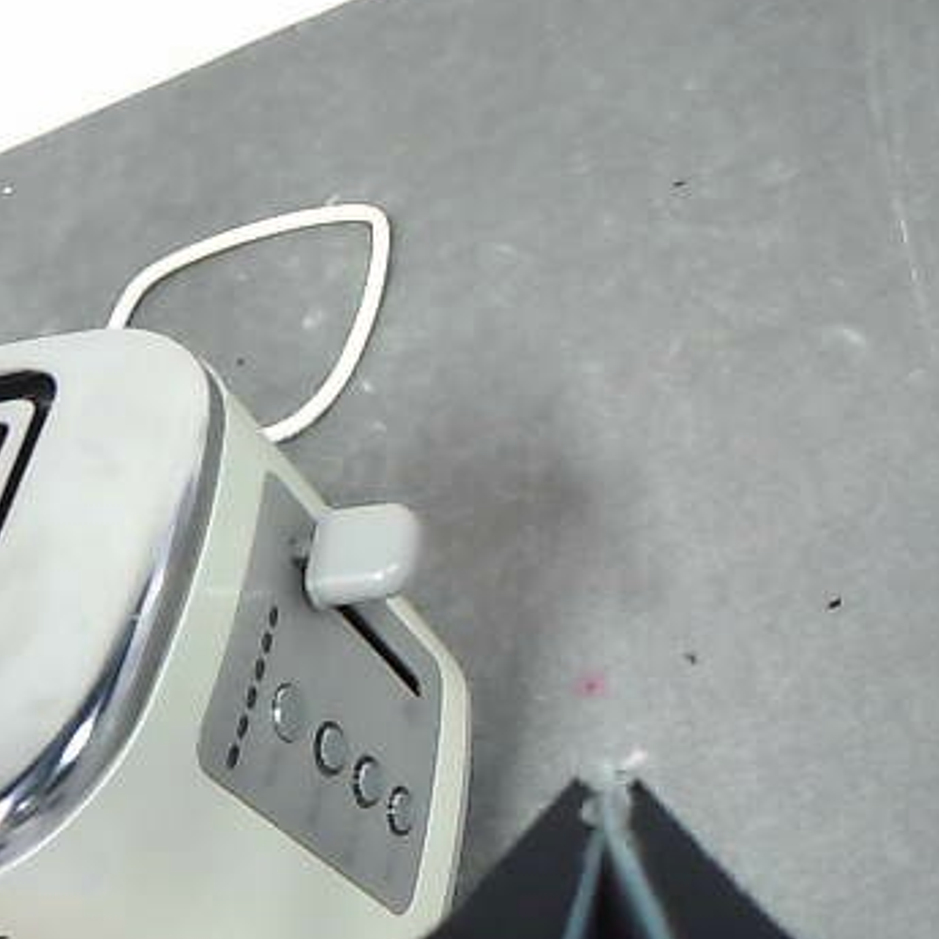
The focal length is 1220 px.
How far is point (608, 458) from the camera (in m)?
0.48
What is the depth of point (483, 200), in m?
0.60
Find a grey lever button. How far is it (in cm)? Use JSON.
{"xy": [360, 553], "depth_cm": 31.4}
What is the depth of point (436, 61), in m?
0.68
